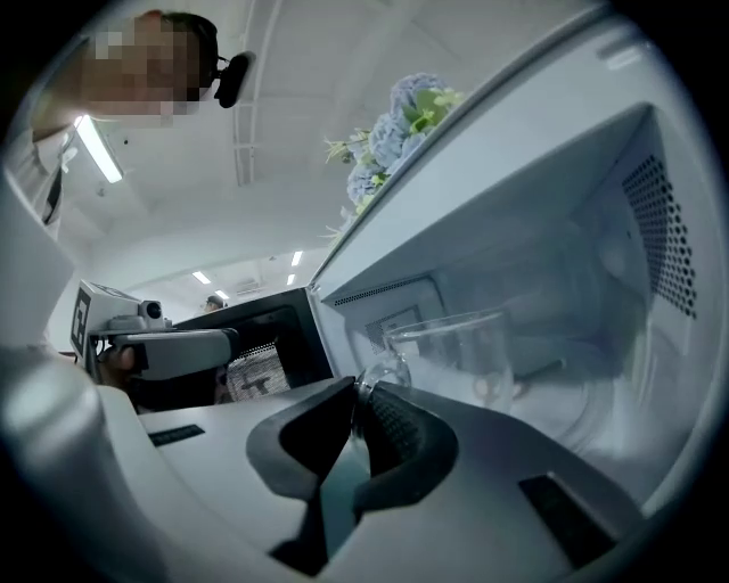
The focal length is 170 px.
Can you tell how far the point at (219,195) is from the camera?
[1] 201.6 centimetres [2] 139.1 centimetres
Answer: [1]
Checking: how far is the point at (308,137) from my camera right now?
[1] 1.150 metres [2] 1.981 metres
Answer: [2]
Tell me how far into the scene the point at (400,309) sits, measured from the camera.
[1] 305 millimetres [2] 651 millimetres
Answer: [1]
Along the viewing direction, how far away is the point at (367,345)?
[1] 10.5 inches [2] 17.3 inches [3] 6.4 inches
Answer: [1]
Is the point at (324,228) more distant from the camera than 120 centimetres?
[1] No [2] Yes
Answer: [2]
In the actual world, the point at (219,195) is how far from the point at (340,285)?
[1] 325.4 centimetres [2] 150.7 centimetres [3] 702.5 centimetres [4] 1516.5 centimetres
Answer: [1]
